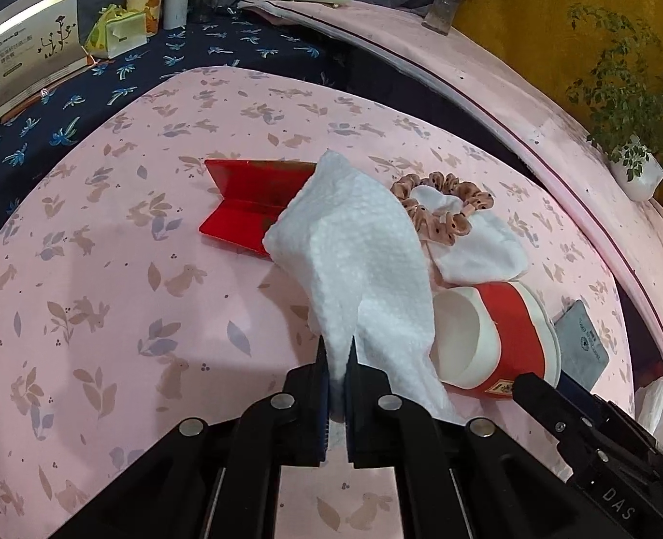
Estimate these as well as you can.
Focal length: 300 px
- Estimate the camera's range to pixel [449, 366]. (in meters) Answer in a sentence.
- Pixel [449, 366] has a depth from the camera of 0.136 meters.
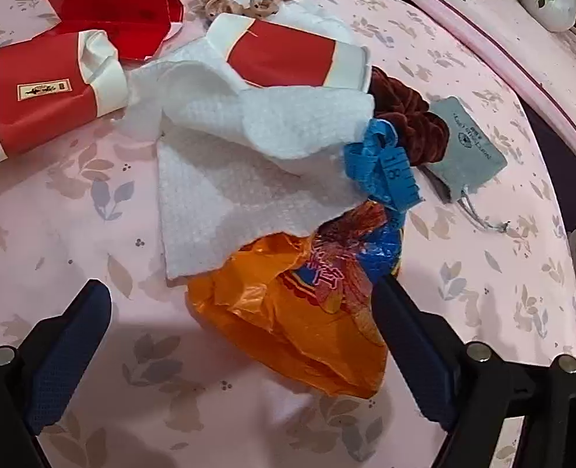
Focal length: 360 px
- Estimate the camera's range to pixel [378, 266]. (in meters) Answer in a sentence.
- Pixel [378, 266] has a depth from the camera of 0.165 meters.
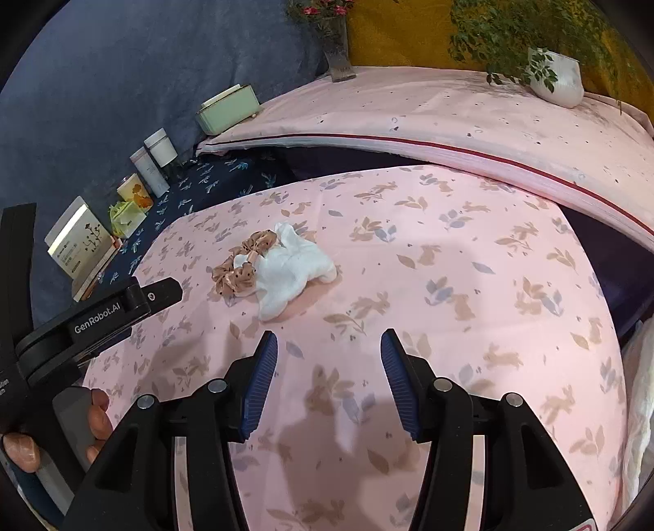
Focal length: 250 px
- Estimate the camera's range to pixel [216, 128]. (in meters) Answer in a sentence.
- Pixel [216, 128] has a depth from the camera of 0.621 meters.
